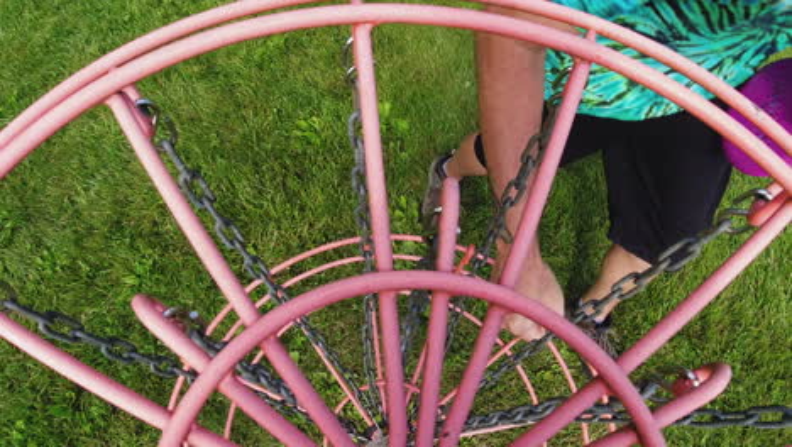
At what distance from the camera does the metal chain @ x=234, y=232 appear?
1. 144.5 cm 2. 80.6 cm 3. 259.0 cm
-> 2.
